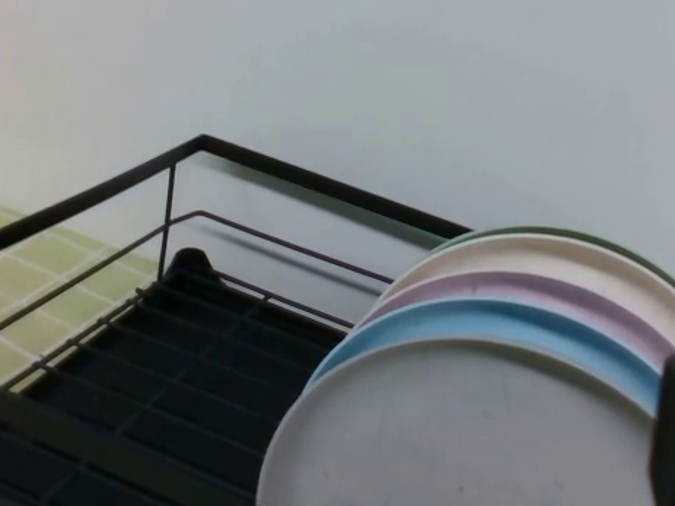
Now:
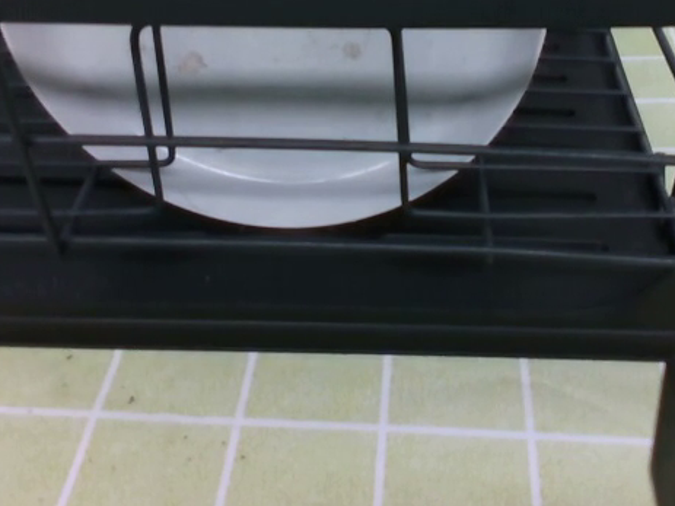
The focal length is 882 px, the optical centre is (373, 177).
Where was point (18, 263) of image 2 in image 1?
out of view
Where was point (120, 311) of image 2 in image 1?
out of view
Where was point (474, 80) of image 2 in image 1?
out of view
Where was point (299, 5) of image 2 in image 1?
out of view
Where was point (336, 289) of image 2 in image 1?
out of view
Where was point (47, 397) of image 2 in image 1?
out of view
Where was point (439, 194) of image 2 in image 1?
out of view
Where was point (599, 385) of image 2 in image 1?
out of view
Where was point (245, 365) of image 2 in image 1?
out of view
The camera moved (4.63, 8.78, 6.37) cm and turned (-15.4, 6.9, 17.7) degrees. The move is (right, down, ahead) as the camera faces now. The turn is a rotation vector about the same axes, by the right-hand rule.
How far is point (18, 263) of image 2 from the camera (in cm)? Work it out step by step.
Match in image 1: out of view, so can't triangulate
Depth by eye ≈ 30.1 cm
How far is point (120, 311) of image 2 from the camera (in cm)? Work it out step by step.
Match in image 1: out of view, so can't triangulate
Depth by eye ≈ 28.7 cm
